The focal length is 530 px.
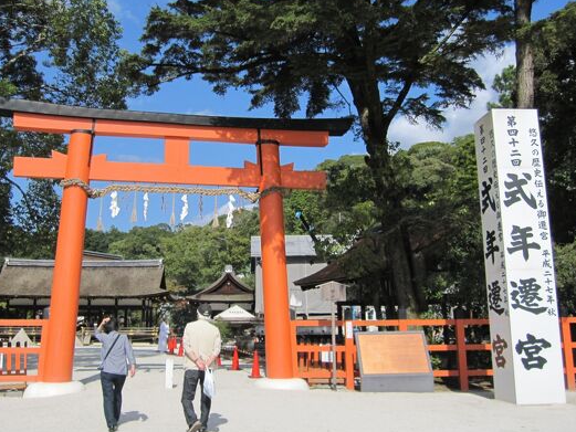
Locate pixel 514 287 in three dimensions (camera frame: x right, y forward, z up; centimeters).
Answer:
(328, 789, -104)

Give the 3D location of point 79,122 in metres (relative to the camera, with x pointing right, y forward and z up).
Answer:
(-4.09, 10.16, 1.84)

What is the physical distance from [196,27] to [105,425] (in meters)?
7.31

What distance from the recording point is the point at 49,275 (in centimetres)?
2844

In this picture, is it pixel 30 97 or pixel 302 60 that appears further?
pixel 30 97

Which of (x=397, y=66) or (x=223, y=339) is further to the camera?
(x=223, y=339)

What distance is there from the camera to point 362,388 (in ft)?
30.4

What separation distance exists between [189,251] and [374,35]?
109 ft

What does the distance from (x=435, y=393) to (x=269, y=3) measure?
7.73 m

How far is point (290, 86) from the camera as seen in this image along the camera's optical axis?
39.5ft

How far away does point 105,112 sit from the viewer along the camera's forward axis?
10.3 metres

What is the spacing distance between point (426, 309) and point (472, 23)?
6160mm

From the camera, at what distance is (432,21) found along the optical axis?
387 inches

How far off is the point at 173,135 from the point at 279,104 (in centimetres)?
341

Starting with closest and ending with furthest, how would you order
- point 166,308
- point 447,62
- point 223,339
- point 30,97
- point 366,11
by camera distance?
1. point 366,11
2. point 447,62
3. point 30,97
4. point 223,339
5. point 166,308

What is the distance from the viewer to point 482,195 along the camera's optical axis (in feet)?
28.7

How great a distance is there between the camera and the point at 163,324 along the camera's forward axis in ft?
68.1

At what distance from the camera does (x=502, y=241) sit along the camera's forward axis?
804cm

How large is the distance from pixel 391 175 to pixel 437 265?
12.6 ft

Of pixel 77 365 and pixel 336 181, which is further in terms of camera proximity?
pixel 77 365

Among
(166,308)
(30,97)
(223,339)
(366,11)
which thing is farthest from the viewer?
(166,308)

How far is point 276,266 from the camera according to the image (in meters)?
10.2

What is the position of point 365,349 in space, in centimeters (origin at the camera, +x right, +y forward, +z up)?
(137, 954, -237)
